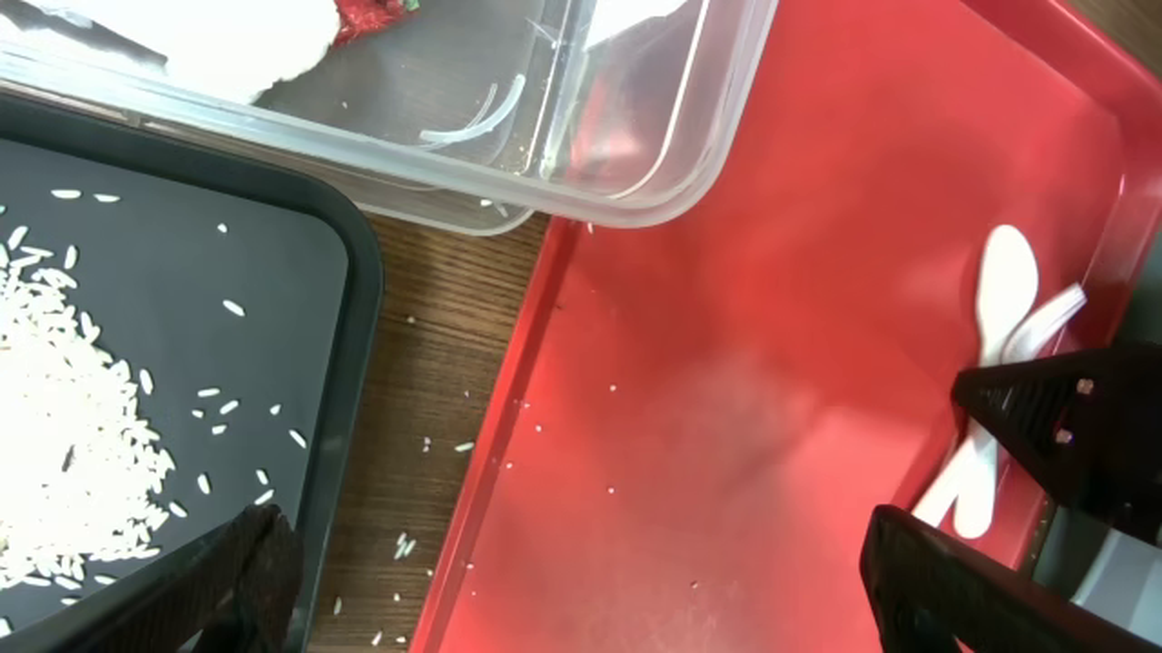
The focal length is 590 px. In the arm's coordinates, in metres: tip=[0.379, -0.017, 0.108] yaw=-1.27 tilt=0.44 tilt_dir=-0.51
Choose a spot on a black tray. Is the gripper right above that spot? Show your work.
Black tray: at (293, 263)
Spot straight below the gripper: (470, 373)
Offset right in the image ~ -0.053 m
Offset up in the image ~ 0.038 m
Image right, in the arm's axes = (cos(yaw), sin(yaw)) = (cos(-1.27), sin(-1.27)) = (0.296, -0.955)
Image up, in the arm's axes = (-sin(yaw), cos(yaw)) = (0.955, 0.296)
Move = offset right * image right + offset up * image up = -0.053 * (0.296, -0.955) + 0.038 * (0.955, 0.296) = (0.021, 0.062) m
Goal = tip + move = (0.379, -0.017) + (0.021, 0.062) = (0.400, 0.045) m
Length of the move = sqrt(0.021**2 + 0.062**2) = 0.065 m
Lined up (within 0.02 m)? 0.065 >= 0.02, so no
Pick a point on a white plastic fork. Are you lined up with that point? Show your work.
White plastic fork: at (954, 483)
Spot straight below the gripper: (470, 373)
Offset right in the image ~ 0.230 m
Offset up in the image ~ -0.070 m
Image right, in the arm's axes = (cos(yaw), sin(yaw)) = (cos(-1.27), sin(-1.27)) = (0.296, -0.955)
Image up, in the arm's axes = (-sin(yaw), cos(yaw)) = (0.955, 0.296)
Move = offset right * image right + offset up * image up = 0.230 * (0.296, -0.955) + (-0.070) * (0.955, 0.296) = (0.001, -0.240) m
Goal = tip + move = (0.379, -0.017) + (0.001, -0.240) = (0.380, -0.257) m
Length of the move = sqrt(0.001**2 + (-0.240)**2) = 0.240 m
Lined up (within 0.02 m)? 0.240 >= 0.02, so no
